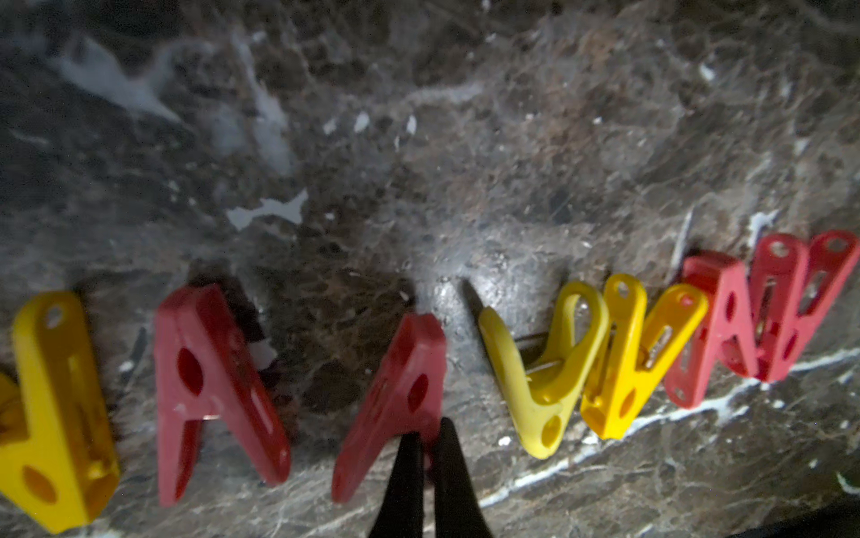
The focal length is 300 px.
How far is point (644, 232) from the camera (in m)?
0.097
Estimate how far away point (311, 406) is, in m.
0.090
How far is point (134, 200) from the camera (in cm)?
6.5
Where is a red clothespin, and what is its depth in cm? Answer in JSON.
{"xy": [395, 395], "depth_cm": 7.3}
